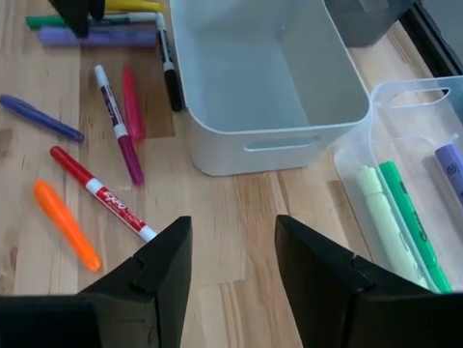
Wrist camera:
Query: Considering the orange marker near (50, 202) and the purple highlighter near (54, 37), which is farther from the gripper's fingertip position?
Result: purple highlighter
Query: Looking at this image, which object is farther from the gripper's fingertips: the green marker near (389, 169) or the red marker near (87, 179)?
Result: green marker
